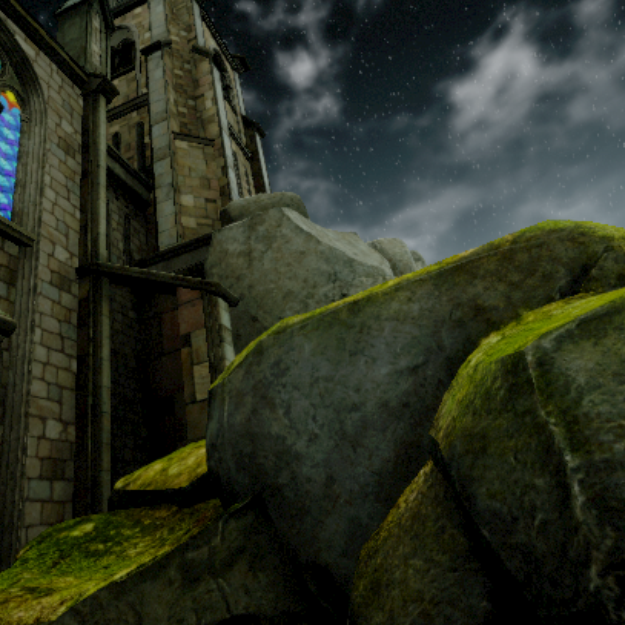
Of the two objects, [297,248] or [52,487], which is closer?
[52,487]

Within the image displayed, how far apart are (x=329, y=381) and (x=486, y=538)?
1.93 m

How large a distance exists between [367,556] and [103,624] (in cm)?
185

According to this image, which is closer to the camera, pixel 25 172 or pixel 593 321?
pixel 593 321

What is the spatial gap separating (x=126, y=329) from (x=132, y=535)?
8.46 metres

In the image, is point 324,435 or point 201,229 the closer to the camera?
point 324,435

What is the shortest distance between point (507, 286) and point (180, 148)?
15.0 m

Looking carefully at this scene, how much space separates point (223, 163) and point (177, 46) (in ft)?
21.4

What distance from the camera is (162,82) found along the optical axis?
55.9 feet

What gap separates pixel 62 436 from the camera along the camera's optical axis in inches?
371

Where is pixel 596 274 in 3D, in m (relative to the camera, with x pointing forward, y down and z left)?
(3.14, -0.25, -1.77)

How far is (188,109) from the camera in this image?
17.6 meters

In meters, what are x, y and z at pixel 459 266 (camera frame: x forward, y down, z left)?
(3.73, -0.36, -1.10)

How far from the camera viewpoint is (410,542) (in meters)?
2.73

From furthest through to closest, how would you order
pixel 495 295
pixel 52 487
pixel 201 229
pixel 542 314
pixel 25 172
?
pixel 201 229 > pixel 25 172 > pixel 52 487 > pixel 495 295 > pixel 542 314

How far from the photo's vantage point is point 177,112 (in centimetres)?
1722

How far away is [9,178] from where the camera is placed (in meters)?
12.6

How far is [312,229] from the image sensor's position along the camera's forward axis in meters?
13.4

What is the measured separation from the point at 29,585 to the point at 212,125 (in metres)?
16.1

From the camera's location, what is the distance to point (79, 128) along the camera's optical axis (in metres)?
12.9

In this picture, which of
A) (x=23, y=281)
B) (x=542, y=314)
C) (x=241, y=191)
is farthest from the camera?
(x=241, y=191)

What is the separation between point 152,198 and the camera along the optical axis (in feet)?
52.3

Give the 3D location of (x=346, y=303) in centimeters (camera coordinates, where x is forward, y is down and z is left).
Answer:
(414, -9, -27)
